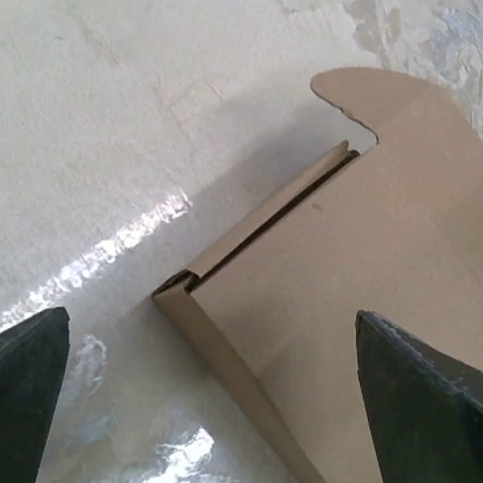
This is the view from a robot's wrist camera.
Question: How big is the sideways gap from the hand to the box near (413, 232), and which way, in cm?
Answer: That's 7.5 centimetres right.

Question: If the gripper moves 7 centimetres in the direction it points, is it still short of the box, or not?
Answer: No.

